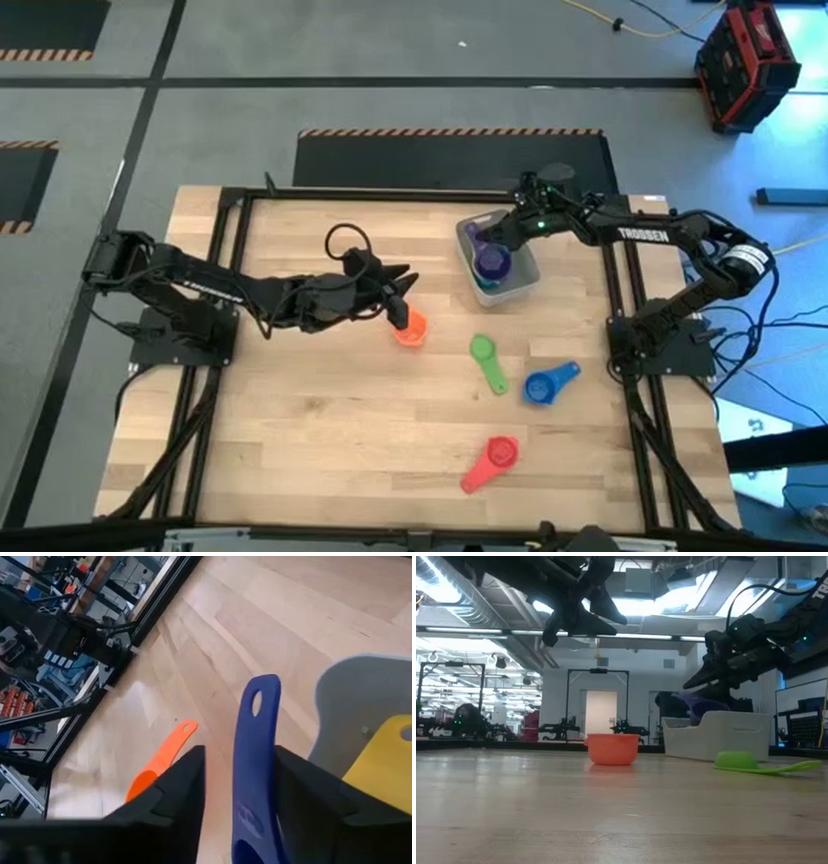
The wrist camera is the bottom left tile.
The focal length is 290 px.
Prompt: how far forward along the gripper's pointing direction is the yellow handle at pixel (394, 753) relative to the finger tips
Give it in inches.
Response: 1.0in

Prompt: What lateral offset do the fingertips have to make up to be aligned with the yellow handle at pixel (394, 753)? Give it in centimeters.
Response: 7.5cm right

